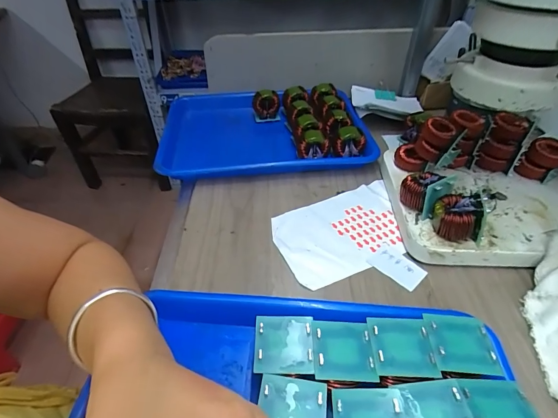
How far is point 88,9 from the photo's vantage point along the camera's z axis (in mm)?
1547

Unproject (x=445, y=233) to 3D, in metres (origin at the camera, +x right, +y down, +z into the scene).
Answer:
(0.179, 0.027, 0.363)

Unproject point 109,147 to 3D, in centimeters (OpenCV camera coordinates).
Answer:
(-81.3, -29.5, 156.0)

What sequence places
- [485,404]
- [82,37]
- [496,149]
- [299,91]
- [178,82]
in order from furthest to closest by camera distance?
[82,37]
[178,82]
[299,91]
[496,149]
[485,404]

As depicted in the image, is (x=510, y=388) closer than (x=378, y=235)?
Yes

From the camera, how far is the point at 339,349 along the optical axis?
0.26m

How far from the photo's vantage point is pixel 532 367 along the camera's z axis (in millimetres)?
295

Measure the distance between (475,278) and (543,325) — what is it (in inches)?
2.65

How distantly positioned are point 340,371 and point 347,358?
0.01m

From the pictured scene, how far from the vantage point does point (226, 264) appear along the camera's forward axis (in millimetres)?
376

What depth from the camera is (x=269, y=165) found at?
1.540 ft

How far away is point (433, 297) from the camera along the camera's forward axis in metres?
0.35

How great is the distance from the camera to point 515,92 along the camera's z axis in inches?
11.45

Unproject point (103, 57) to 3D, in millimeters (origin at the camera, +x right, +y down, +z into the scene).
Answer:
(-916, -793, 1697)

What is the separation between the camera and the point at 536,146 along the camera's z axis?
1.408ft

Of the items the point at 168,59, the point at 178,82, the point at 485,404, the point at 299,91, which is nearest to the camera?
the point at 485,404

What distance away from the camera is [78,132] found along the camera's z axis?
1.52 meters

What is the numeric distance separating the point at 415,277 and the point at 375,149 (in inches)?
8.41

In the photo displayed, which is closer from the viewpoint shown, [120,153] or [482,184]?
[482,184]

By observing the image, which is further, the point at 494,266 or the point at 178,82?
the point at 178,82

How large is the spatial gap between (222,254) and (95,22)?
1.71 meters

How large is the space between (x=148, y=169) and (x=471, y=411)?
1.63m

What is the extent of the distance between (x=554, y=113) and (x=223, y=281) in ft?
1.92
